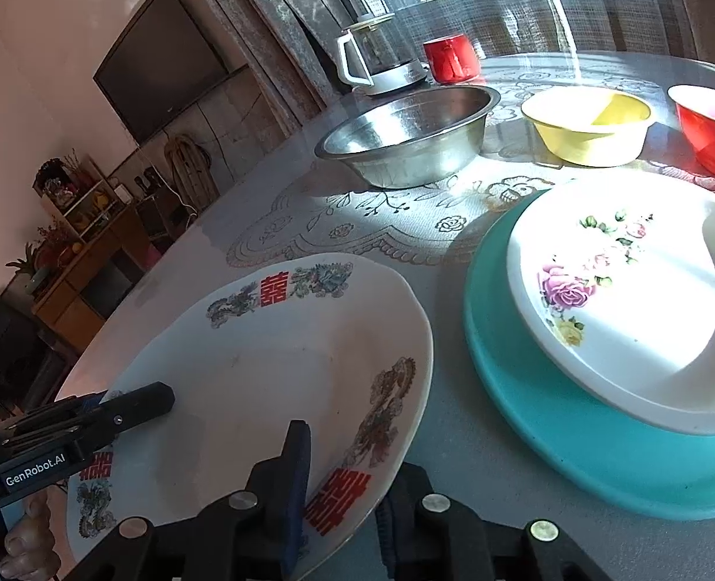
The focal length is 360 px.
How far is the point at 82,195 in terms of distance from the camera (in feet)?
7.656

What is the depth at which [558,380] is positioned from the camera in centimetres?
12.0

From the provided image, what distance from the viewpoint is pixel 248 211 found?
0.454 m

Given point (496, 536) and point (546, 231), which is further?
point (546, 231)

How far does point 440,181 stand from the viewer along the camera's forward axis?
29.7cm

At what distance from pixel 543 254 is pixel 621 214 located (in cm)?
6.5

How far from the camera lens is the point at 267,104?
4.580ft

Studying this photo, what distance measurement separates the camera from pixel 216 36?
1161 millimetres

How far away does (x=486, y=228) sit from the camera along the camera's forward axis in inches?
8.85

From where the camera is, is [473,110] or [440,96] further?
[440,96]

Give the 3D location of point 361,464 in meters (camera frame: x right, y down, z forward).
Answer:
(0.002, 0.049, 0.094)

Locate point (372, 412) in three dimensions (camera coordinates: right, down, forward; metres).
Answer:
(0.005, 0.041, 0.117)

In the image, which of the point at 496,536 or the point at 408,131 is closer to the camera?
the point at 496,536

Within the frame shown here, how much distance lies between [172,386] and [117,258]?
293.6cm

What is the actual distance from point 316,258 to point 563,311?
0.128 metres

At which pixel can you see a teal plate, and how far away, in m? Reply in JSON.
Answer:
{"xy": [581, 443], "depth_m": 0.098}

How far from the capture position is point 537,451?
0.105 metres

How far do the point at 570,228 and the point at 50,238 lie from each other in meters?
3.193
